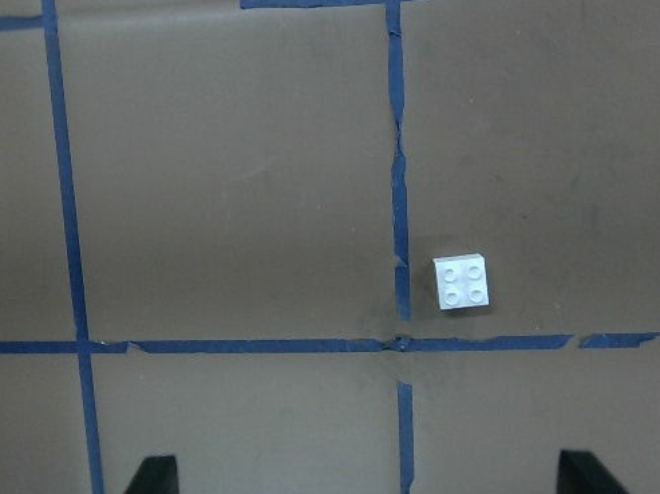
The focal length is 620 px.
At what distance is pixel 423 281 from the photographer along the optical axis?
0.430 m

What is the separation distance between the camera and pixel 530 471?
442 mm

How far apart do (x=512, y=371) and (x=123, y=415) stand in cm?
28.9

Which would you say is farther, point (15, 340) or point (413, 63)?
point (15, 340)

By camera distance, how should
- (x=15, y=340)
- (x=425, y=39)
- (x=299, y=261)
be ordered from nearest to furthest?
(x=425, y=39), (x=299, y=261), (x=15, y=340)

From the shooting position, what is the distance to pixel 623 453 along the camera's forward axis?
43.3 centimetres

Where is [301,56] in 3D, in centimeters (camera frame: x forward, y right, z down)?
(41.7, -1.9, -12.9)

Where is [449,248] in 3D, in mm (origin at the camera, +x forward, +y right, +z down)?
(425, 82, 1)

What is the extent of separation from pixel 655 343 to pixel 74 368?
418 mm

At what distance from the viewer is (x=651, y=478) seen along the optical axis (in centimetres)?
43.3

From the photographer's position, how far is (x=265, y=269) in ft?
1.449

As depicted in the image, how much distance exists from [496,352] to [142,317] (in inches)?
10.09

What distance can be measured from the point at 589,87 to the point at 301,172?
0.196 metres

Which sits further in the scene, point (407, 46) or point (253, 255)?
point (253, 255)

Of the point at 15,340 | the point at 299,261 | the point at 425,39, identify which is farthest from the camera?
the point at 15,340

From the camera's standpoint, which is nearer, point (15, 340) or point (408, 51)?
point (408, 51)

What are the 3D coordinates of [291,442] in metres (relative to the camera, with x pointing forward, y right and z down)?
(0.459, -0.029, 0.144)

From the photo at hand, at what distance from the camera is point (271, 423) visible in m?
0.458

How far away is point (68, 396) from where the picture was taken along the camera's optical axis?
47.4 cm

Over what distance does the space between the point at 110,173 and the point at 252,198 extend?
0.106 metres

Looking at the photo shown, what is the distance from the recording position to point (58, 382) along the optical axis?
0.473m

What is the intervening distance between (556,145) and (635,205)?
0.065m

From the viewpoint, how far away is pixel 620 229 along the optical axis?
41.1 cm
